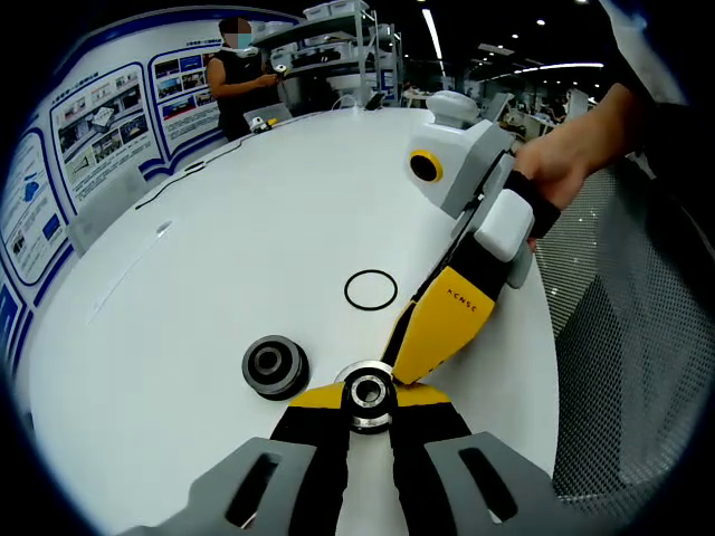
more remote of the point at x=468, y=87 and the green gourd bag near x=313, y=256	not in view
pixel of the small metal wheel	x=369, y=395
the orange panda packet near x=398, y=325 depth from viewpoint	no orange panda packet visible
